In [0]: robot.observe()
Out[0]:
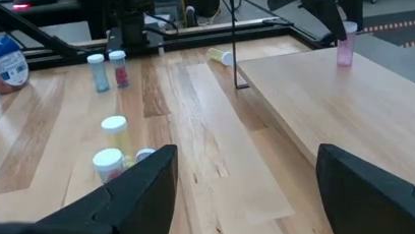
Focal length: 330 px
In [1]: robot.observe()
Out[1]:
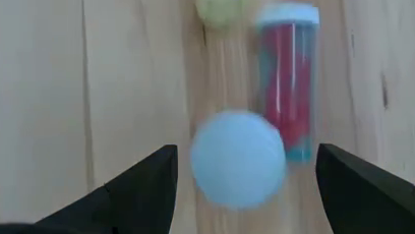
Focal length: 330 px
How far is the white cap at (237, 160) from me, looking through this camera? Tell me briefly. The depth is 8.9 centimeters.
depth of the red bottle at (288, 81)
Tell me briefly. It's 13.4 centimeters away.
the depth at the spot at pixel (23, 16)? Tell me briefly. Looks like 14.9 centimeters.
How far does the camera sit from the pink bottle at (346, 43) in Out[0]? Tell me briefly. I'd estimate 46.2 centimeters.
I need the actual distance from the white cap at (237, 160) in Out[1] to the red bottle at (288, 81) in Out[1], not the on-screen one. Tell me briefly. Best guess: 5.8 centimeters.
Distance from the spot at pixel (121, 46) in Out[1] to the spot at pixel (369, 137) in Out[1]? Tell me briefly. Somewhere around 12.3 centimeters.
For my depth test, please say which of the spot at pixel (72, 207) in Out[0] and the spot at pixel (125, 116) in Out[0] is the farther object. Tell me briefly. It's the spot at pixel (125, 116) in Out[0].
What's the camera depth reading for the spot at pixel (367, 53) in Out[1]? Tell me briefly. That's 15.2 centimeters.
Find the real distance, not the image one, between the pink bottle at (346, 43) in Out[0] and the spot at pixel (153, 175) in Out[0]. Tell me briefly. ~45.3 centimeters
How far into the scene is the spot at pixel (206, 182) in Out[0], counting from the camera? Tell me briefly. 35.4 centimeters or so.
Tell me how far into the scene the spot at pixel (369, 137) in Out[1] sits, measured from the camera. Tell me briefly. It's 15.1 centimeters away.
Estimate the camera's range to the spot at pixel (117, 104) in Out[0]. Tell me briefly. Maybe 53.6 centimeters.
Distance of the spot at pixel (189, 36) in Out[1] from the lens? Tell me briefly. About 15.1 centimeters.
